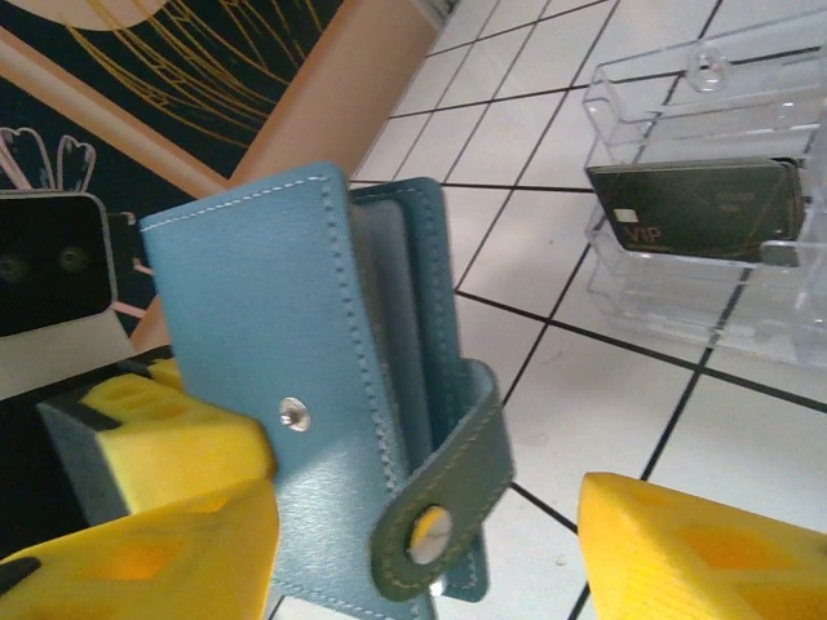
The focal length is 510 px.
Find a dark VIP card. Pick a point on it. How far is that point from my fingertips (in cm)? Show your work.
Where the fingertips would meet: at (424, 503), depth: about 9.3 cm
Dark VIP card: at (707, 209), depth: about 22.4 cm
Forward = object depth - fingertip depth = 22.4 - 9.3 = 13.1 cm
Right of the fingertips: about 12.8 cm
Down from the fingertips: about -8.1 cm
Straight-line distance = sqrt(forward^2 + right^2 + down^2) = sqrt(13.1^2 + 12.8^2 + (-8.1)^2) = 20.0 cm
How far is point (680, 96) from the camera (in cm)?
34.0
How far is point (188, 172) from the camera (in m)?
0.63
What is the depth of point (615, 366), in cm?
28.3
